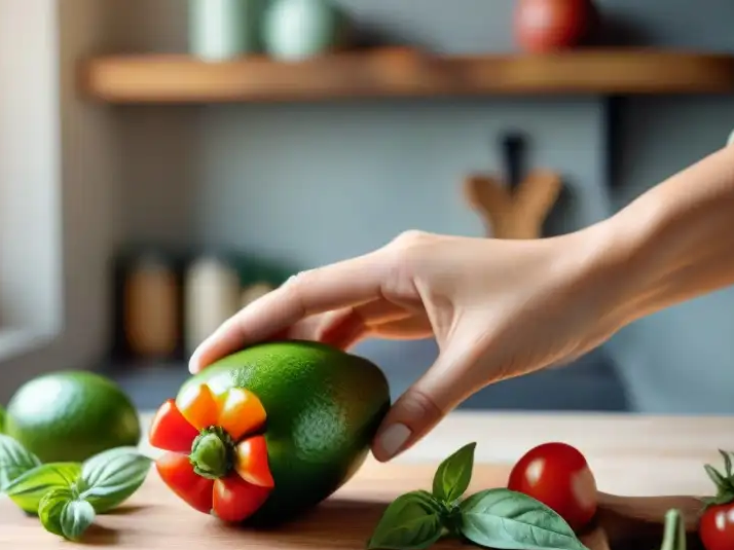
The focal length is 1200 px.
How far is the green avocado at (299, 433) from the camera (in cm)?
89.1
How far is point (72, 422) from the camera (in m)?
1.060
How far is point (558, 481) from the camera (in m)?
0.883
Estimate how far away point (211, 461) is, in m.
0.855
